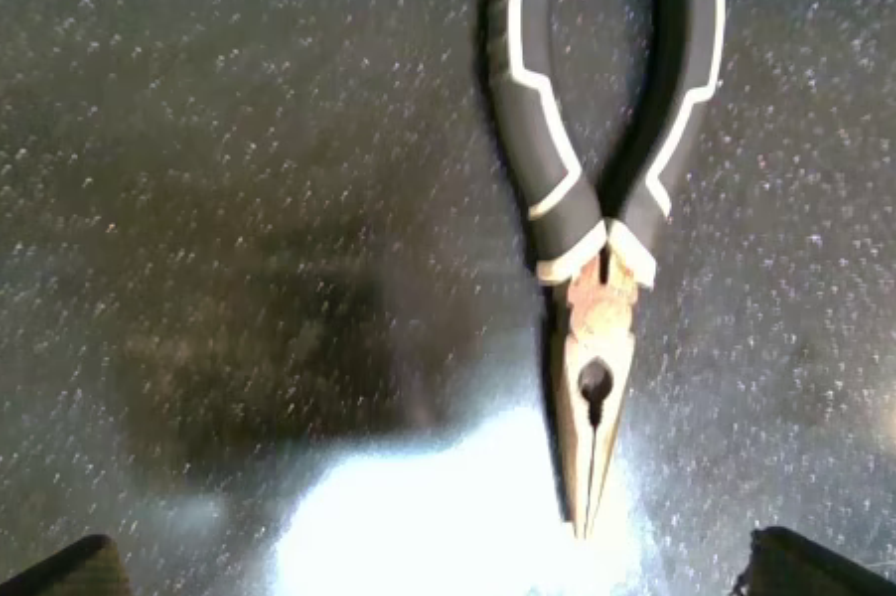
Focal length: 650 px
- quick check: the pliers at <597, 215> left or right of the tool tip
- Right
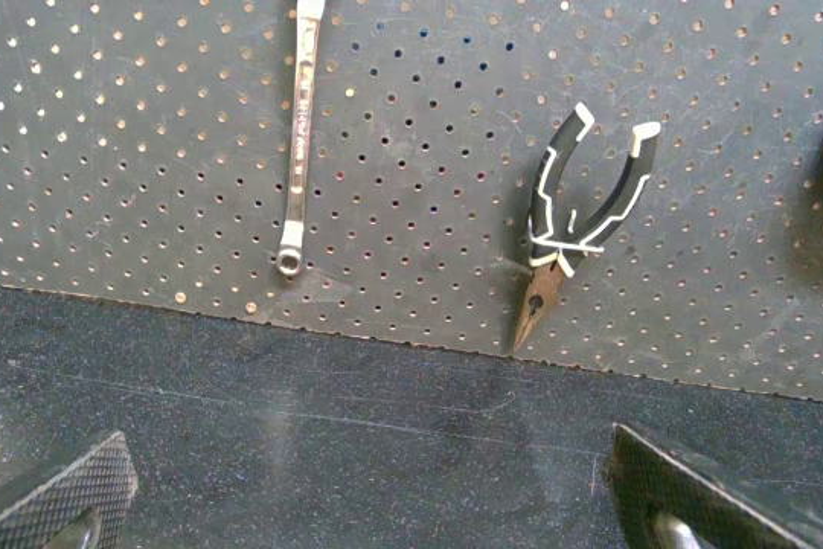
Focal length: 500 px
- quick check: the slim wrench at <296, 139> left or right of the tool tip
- Left
